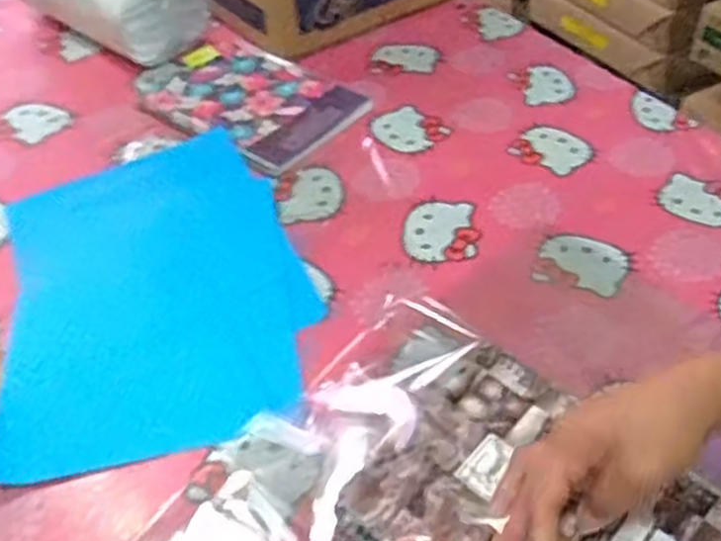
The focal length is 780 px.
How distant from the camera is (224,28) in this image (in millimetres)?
958

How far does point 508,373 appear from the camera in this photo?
0.530 metres

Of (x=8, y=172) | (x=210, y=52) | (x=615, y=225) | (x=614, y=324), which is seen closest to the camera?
(x=614, y=324)

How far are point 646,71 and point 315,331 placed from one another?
1774 mm

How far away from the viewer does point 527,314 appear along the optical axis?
644mm

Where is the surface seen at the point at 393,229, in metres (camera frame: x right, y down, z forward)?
(0.031, -0.038, 0.720)

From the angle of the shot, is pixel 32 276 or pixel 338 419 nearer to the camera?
pixel 338 419

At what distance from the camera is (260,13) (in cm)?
90.0

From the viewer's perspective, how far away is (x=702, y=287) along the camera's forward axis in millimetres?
646

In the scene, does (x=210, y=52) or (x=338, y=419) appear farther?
(x=210, y=52)

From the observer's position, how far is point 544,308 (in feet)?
2.115

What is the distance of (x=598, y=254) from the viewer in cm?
67.9

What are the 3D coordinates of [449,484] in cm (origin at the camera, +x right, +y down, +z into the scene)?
(5.5, 12.8, 48.2)

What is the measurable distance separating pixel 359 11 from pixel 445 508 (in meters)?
0.651

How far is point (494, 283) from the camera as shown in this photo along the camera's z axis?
66.9cm

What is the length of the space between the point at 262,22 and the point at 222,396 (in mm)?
480

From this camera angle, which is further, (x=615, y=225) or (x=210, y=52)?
(x=210, y=52)

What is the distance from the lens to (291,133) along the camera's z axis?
0.819 m

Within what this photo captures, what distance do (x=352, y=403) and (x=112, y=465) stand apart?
6.81 inches

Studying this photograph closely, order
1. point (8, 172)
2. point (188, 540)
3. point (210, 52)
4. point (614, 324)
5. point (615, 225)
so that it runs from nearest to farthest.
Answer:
point (188, 540) → point (614, 324) → point (615, 225) → point (8, 172) → point (210, 52)

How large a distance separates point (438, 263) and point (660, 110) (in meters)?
0.337

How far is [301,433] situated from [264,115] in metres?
0.401

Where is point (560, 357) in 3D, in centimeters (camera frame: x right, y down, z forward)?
(15.9, 6.9, 61.6)
